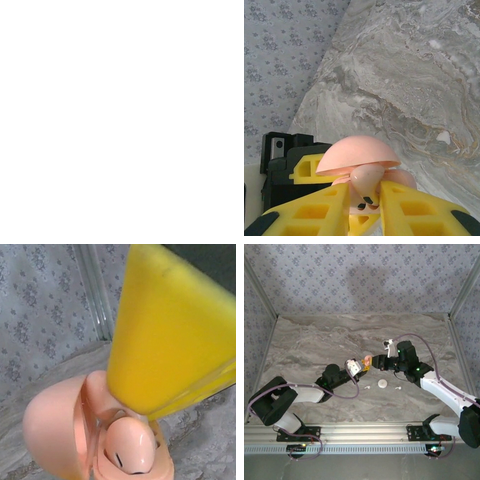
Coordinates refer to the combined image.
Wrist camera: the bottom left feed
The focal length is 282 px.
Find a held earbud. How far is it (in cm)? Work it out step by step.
Location: (129, 444)
Endpoints: (124, 472), (136, 418)
Span in pixels = sqrt((136 - 124)^2 + (472 - 418)^2) = 55 px
Actual span: about 1.3 cm
Distance from the camera = focal length * actual span / span in pixels = 282 * 1.3 / 55 = 6.7 cm
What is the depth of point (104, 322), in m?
0.81
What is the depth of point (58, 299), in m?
0.70
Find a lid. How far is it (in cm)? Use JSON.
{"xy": [53, 435], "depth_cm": 6.6}
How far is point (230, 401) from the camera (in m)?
0.41
